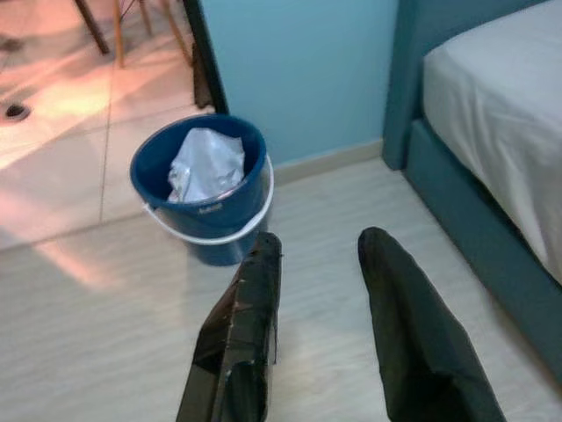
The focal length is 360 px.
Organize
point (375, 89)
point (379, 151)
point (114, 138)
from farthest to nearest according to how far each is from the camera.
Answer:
point (114, 138)
point (379, 151)
point (375, 89)

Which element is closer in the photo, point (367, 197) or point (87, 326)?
point (87, 326)

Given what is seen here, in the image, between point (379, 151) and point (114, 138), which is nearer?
point (379, 151)

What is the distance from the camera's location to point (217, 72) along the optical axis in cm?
77.0

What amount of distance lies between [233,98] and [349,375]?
2.121ft

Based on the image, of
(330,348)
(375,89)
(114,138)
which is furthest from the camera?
(114,138)

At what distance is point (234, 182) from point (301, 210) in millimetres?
223

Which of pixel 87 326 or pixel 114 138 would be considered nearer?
pixel 87 326

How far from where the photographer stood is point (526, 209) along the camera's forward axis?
571 millimetres

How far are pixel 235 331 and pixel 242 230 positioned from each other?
723mm

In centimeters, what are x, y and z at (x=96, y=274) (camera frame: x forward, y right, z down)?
(92.3, -49.2, 16.1)

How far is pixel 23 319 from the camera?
872 mm

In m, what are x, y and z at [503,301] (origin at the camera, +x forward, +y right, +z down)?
(0.767, 0.467, 0.192)

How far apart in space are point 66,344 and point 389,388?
96.4cm

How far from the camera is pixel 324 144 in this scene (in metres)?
0.98

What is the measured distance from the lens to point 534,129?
53.5 centimetres

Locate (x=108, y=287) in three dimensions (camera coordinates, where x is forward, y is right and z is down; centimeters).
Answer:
(89.9, -44.8, 18.8)

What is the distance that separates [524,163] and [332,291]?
0.46 metres

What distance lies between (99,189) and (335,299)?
0.81 m

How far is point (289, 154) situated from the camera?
982 mm

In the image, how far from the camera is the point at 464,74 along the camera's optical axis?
2.161 feet

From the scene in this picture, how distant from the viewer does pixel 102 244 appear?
3.217ft

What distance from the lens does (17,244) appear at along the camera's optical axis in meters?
1.01
